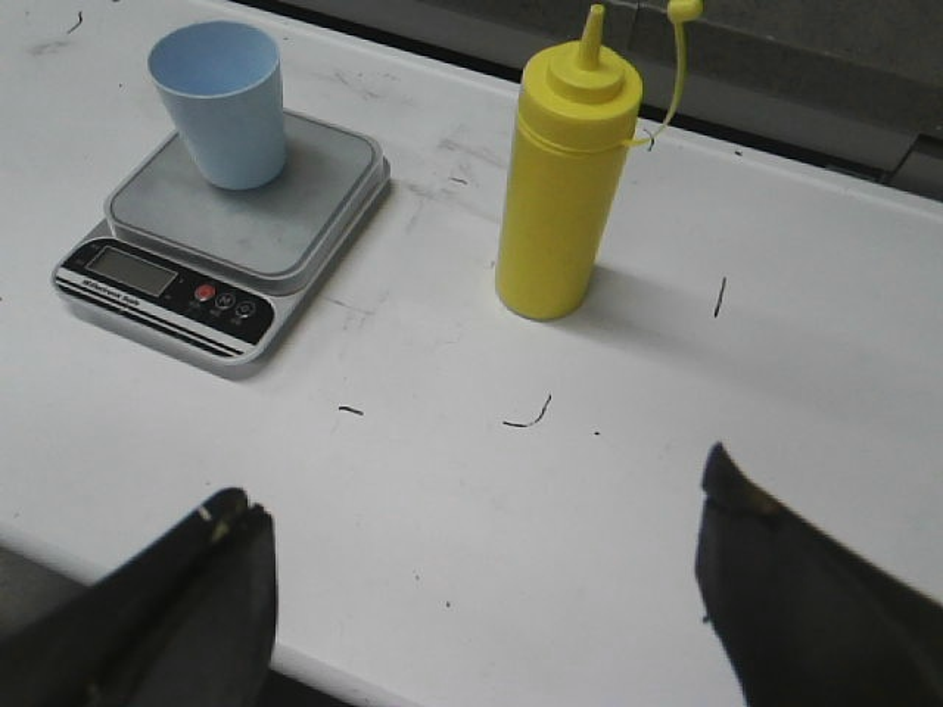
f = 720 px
Input: I want to know the distance between the gripper fingertips and the cup.
Output: Roughly 42.6 cm.
